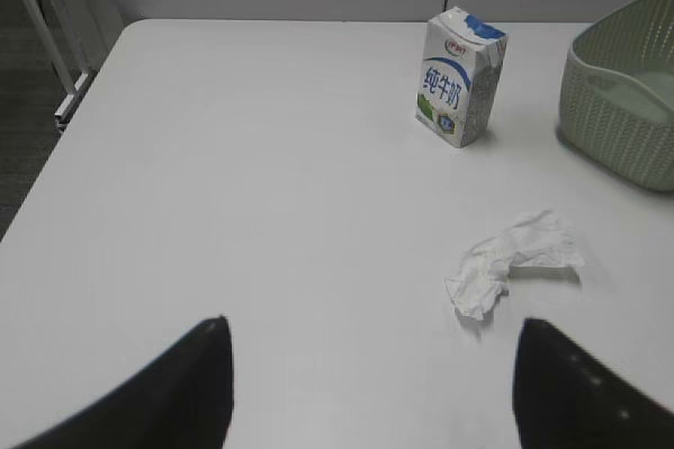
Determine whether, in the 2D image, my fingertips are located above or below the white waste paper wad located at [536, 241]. Below
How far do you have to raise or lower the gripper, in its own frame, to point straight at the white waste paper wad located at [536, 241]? Down 3.9in
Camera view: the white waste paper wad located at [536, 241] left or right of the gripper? Right
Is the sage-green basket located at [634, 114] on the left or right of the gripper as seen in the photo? Right
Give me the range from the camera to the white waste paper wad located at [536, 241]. 17.0in
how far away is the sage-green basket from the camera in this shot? 17.7in
